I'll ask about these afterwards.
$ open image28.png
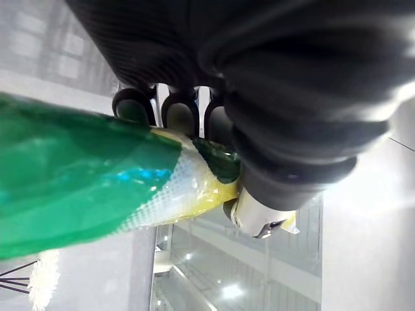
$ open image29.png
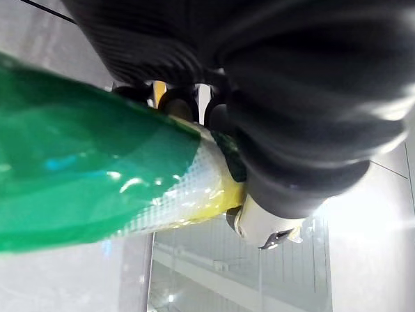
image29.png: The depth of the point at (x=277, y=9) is 4.4 centimeters.
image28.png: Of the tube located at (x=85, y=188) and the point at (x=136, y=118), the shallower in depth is the tube located at (x=85, y=188).
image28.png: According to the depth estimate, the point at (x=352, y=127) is 5.4 centimeters from the camera.
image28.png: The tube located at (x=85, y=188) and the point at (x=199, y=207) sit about 3.9 centimeters from each other.
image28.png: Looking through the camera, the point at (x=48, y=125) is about 4.3 centimeters away.
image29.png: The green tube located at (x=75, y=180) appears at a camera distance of 4.7 centimeters.
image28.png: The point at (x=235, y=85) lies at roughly 6.2 centimeters from the camera.
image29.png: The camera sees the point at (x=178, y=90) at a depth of 9.9 centimeters.
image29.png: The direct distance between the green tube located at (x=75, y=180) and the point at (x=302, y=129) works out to 5.7 centimeters.
